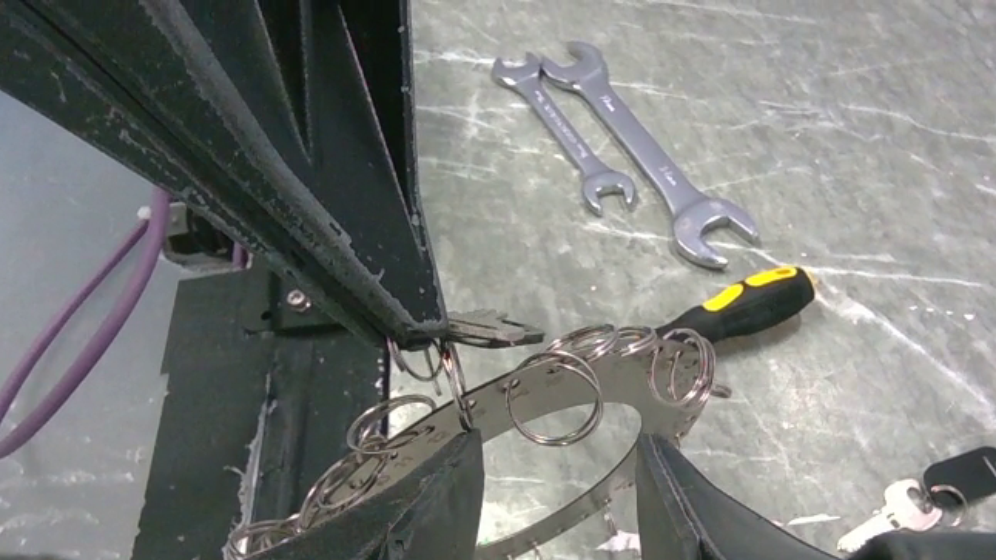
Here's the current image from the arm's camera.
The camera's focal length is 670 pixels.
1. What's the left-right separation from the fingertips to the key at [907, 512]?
Right 15.8cm
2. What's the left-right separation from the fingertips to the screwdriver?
Right 9.9cm
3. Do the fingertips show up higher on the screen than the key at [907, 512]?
Yes
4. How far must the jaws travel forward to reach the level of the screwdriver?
Around 17.0cm
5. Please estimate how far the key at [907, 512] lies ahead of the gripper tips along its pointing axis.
Around 6.9cm
